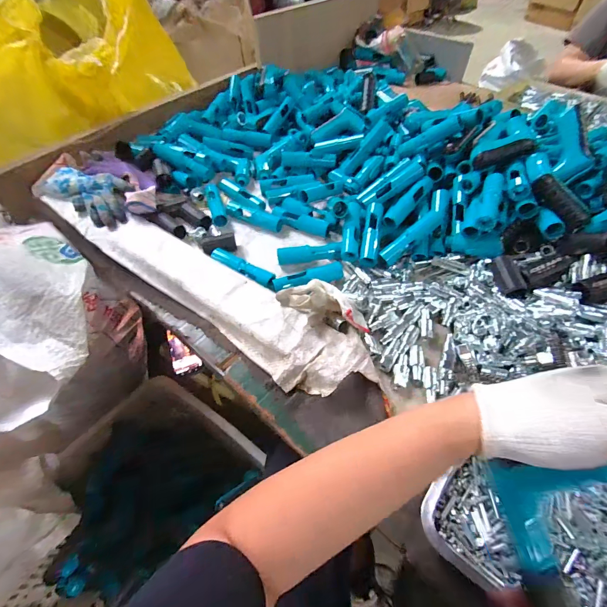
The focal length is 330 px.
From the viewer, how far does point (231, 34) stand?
192.0cm

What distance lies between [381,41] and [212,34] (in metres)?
1.222

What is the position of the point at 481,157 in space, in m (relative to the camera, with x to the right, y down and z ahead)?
(0.308, -0.252, 0.567)

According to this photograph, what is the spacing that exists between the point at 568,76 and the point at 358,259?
1.081m

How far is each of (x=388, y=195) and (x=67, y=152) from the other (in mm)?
668

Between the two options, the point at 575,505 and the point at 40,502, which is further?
the point at 40,502

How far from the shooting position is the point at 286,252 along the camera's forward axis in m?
0.582

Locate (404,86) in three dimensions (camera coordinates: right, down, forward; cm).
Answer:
(33.4, -71.6, 108.3)

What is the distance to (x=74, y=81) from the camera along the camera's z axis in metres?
0.709

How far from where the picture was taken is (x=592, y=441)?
176 millimetres

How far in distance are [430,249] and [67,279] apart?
59.3cm

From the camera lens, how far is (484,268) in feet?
1.759

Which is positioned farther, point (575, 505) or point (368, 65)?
point (368, 65)

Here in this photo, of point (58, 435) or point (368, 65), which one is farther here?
point (368, 65)

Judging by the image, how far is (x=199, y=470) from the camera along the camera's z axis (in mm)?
867

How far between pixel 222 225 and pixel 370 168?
0.325 meters

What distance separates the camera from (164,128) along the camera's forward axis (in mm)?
768

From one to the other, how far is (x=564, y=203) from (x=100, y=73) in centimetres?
96.1

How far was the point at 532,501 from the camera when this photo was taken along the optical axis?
0.356 m

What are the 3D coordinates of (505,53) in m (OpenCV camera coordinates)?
(0.790, -0.978, 1.283)

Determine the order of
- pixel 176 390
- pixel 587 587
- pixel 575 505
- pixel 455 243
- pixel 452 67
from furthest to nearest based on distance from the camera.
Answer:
pixel 452 67 → pixel 176 390 → pixel 455 243 → pixel 575 505 → pixel 587 587

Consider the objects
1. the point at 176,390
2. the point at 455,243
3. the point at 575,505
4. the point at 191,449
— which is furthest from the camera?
the point at 191,449

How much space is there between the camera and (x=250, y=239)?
64.2cm
